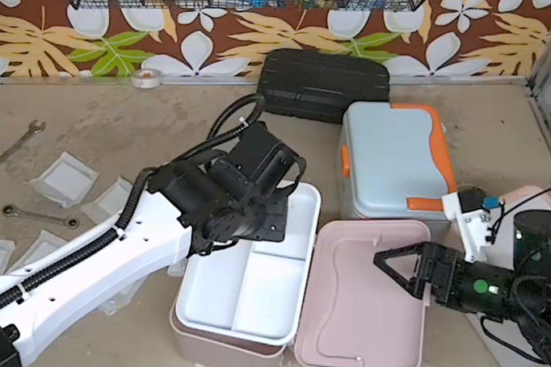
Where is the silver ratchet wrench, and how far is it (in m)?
(10, 210), 1.031 m
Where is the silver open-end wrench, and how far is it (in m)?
(34, 126), 1.156 m
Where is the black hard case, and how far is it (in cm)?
(321, 84), 112.1 cm
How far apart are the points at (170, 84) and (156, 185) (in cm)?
71.3
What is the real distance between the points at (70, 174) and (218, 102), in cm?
32.8
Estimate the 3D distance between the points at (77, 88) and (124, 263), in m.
0.81
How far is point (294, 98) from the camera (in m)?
1.12
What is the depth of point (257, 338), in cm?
71.3
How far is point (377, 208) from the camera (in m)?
0.89
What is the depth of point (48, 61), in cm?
124.2
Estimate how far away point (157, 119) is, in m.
1.18
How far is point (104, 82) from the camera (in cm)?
126.5
